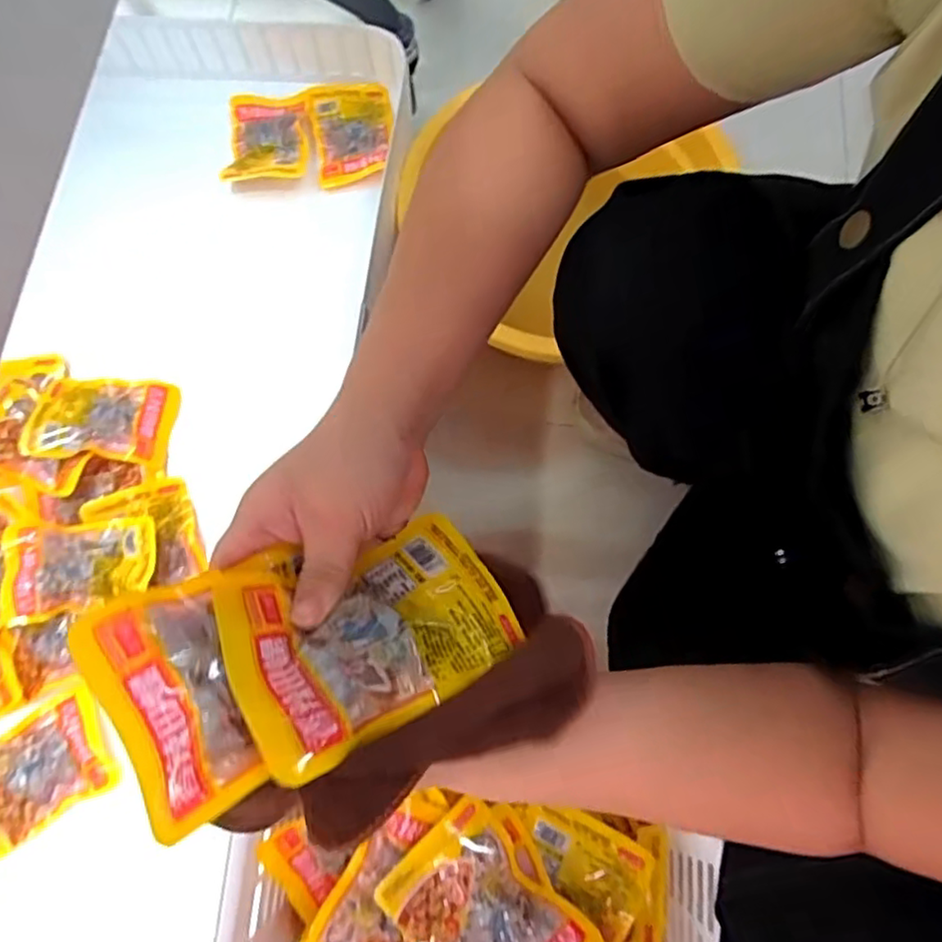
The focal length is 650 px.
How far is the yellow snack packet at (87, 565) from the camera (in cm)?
53.2
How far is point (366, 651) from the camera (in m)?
0.264
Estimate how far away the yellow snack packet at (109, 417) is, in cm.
57.8
